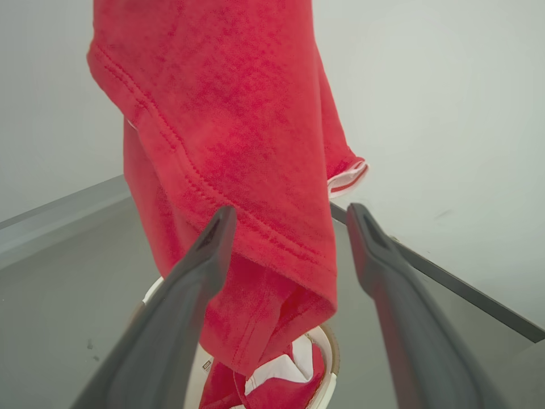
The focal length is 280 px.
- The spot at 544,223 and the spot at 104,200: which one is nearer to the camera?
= spot at 544,223
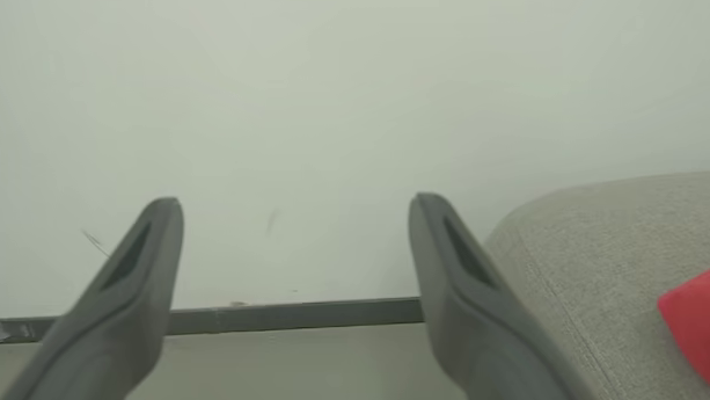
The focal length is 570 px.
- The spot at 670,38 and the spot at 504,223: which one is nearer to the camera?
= spot at 504,223
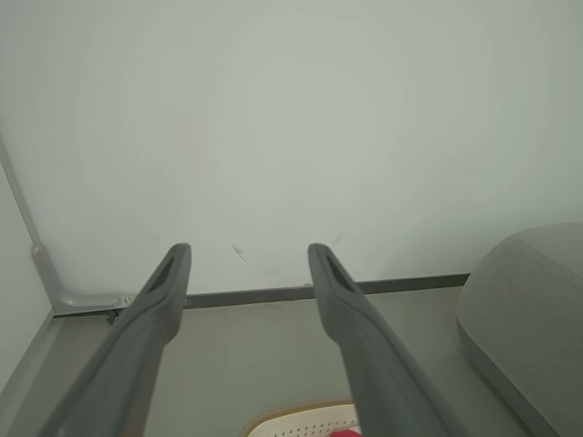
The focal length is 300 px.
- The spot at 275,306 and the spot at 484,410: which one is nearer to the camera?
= spot at 484,410
